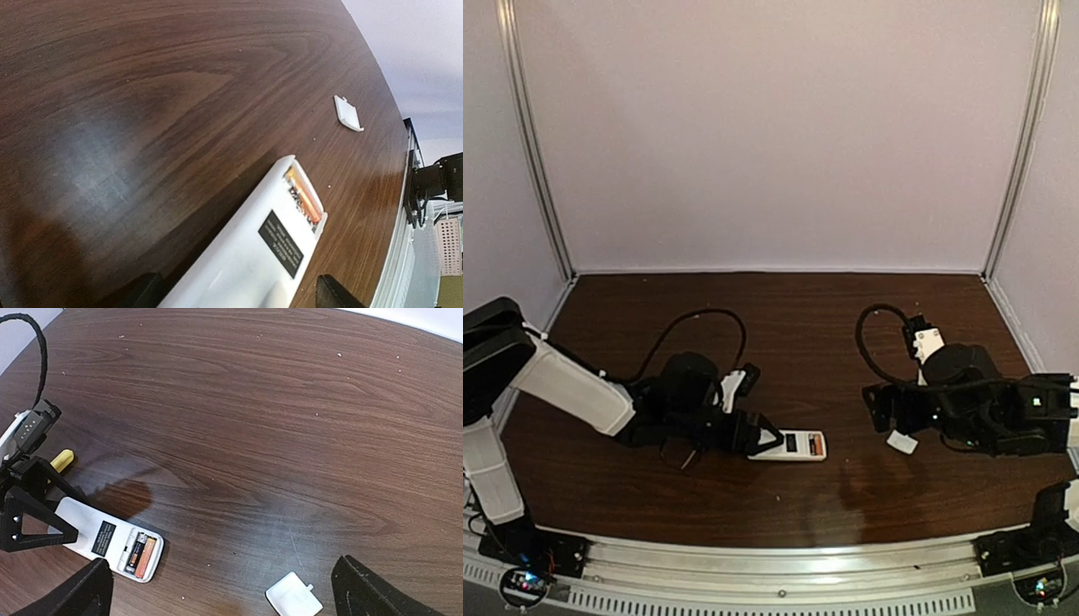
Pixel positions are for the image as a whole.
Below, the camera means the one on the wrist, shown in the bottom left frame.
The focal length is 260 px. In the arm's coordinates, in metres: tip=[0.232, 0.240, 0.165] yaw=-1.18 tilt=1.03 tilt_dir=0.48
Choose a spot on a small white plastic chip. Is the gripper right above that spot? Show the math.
Small white plastic chip: pixel (294, 598)
Where the gripper would land: (247, 589)
Offset right in the image: about 0.044 m
Offset up in the image: about -0.014 m
Image right, in the arm's axes = (cos(yaw), sin(yaw)) = (cos(-1.18), sin(-1.18)) = (0.381, -0.925)
Image up, in the arm's axes = (-sin(yaw), cos(yaw)) = (0.925, 0.381)
Move = offset right * image right + offset up * image up = 0.044 * (0.381, -0.925) + (-0.014) * (0.925, 0.381) = (0.004, -0.046) m
Target = tip + move = (0.232, 0.240) + (0.004, -0.046) = (0.236, 0.194) m
Distance to move = sqrt(0.004^2 + (-0.046)^2) = 0.046 m
Lined up (within 0.02 m)? 0.046 >= 0.02, so no
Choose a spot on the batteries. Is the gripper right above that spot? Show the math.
Batteries: pixel (141, 553)
Where the gripper would land: (247, 589)
Offset right in the image: about -0.102 m
Offset up in the image: about 0.032 m
Image right, in the arm's axes = (cos(yaw), sin(yaw)) = (cos(-1.18), sin(-1.18)) = (0.381, -0.925)
Image up, in the arm's axes = (-sin(yaw), cos(yaw)) = (0.925, 0.381)
Move = offset right * image right + offset up * image up = -0.102 * (0.381, -0.925) + 0.032 * (0.925, 0.381) = (-0.009, 0.107) m
Target = tip + move = (0.232, 0.240) + (-0.009, 0.107) = (0.223, 0.347) m
Distance to move = sqrt((-0.009)^2 + 0.107^2) = 0.107 m
Lined up (within 0.02 m)? 0.107 >= 0.02, so no
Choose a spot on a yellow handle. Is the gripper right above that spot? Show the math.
Yellow handle: pixel (62, 457)
Where the gripper would land: (247, 589)
Offset right in the image: about -0.238 m
Offset up in the image: about 0.151 m
Image right, in the arm's axes = (cos(yaw), sin(yaw)) = (cos(-1.18), sin(-1.18)) = (0.381, -0.925)
Image up, in the arm's axes = (-sin(yaw), cos(yaw)) = (0.925, 0.381)
Move = offset right * image right + offset up * image up = -0.238 * (0.381, -0.925) + 0.151 * (0.925, 0.381) = (0.049, 0.278) m
Target = tip + move = (0.232, 0.240) + (0.049, 0.278) = (0.281, 0.518) m
Distance to move = sqrt(0.049^2 + 0.278^2) = 0.282 m
Lined up (within 0.02 m)? 0.282 >= 0.02, so no
